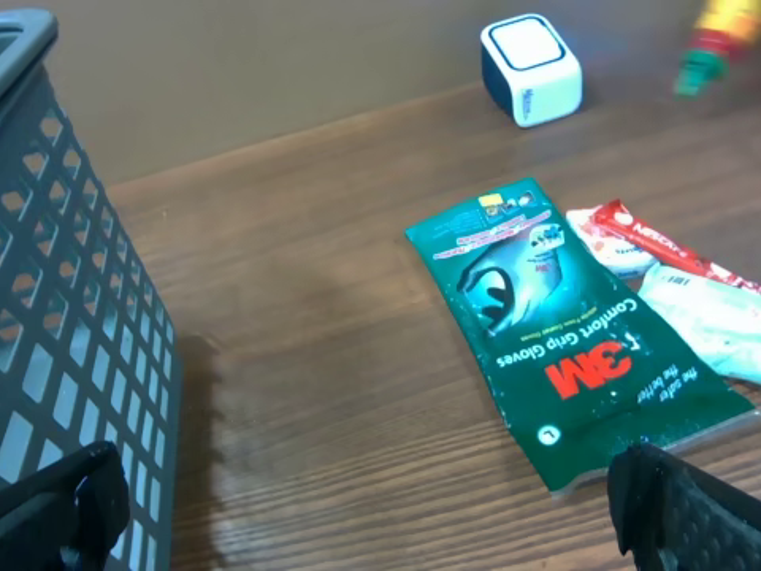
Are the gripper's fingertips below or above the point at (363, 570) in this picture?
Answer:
above
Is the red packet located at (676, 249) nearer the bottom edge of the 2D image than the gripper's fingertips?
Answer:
no
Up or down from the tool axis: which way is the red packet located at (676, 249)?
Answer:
down
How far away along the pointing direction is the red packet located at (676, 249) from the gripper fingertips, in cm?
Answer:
about 32.3 centimeters
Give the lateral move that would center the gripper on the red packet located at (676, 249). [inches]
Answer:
right by 9.8 inches
